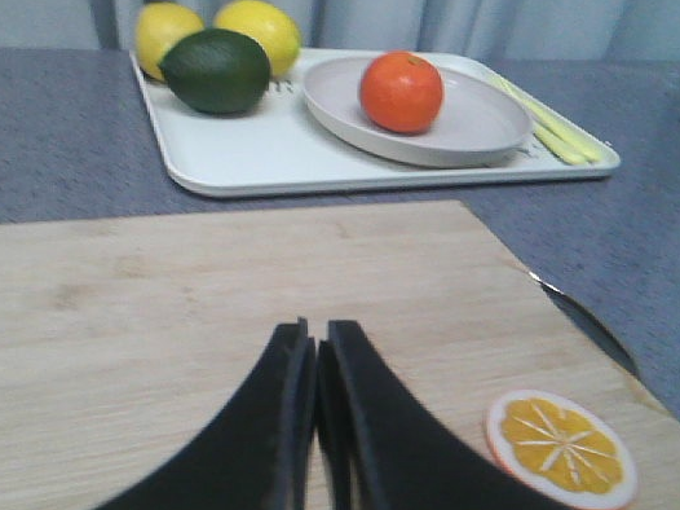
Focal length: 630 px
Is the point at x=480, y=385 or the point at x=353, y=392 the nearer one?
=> point at x=353, y=392
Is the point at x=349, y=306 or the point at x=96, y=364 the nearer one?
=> point at x=96, y=364
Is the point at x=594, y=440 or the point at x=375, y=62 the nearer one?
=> point at x=594, y=440
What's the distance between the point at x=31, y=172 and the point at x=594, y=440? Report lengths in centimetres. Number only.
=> 35.4
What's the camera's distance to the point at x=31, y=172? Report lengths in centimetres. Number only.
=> 40.2
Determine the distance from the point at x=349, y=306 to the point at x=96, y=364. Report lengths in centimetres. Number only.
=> 12.3
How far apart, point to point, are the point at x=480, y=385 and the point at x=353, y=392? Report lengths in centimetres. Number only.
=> 21.2
